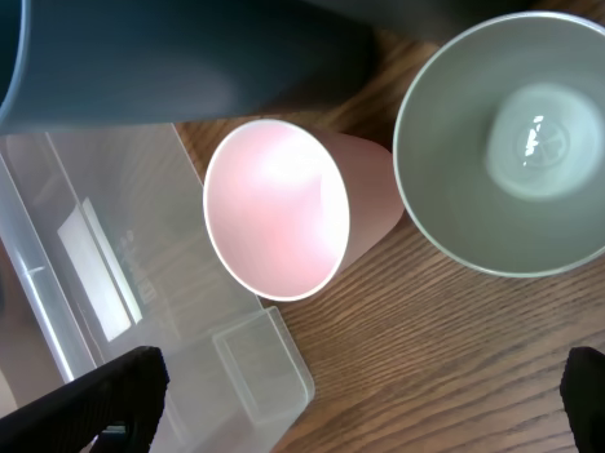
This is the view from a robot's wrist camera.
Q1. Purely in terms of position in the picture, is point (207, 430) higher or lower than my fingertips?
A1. lower

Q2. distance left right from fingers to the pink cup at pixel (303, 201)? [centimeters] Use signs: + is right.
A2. -3.0

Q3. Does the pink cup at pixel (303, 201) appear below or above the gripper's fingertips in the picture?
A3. above

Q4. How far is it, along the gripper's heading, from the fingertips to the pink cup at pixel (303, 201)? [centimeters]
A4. 13.5

